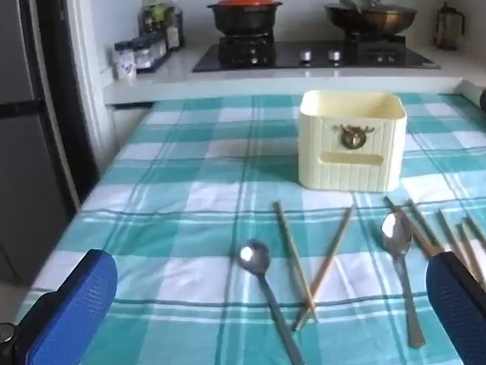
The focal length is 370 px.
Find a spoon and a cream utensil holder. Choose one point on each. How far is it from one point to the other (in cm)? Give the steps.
Spoon: at (254, 256), depth ~ 42.6 cm
Cream utensil holder: at (350, 134), depth ~ 52.9 cm
Offset in the image plane ~ 20.1 cm
Depth offset = 52.9 - 42.6 = 10.3 cm
Total distance = sqrt(offset in the image plane**2 + depth offset**2) = sqrt(20.1**2 + 10.3**2) = 22.6 cm
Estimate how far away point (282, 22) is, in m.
1.453
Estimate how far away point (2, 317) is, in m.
1.101
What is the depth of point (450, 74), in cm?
100.0
